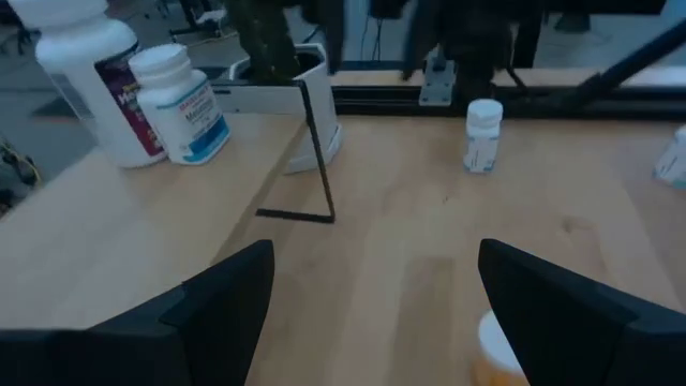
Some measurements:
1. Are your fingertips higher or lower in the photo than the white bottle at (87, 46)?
lower
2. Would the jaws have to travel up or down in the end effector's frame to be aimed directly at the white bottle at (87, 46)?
up
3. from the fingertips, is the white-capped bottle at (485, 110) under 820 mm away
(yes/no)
yes
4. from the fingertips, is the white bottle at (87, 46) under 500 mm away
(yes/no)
yes
